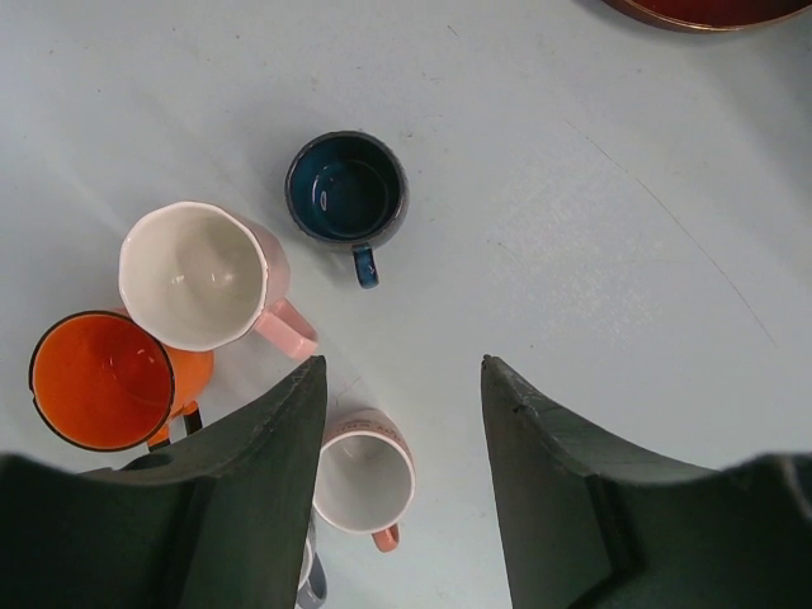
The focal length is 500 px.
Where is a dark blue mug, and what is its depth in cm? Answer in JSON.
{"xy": [345, 183], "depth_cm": 37.9}
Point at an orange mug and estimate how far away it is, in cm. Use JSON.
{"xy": [108, 386], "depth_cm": 36.4}
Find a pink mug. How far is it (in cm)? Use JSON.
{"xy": [204, 273], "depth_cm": 37.7}
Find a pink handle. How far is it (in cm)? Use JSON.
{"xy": [281, 324], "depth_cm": 29.2}
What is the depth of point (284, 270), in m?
0.36
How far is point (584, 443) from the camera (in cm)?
8.3
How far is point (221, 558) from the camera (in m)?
0.07
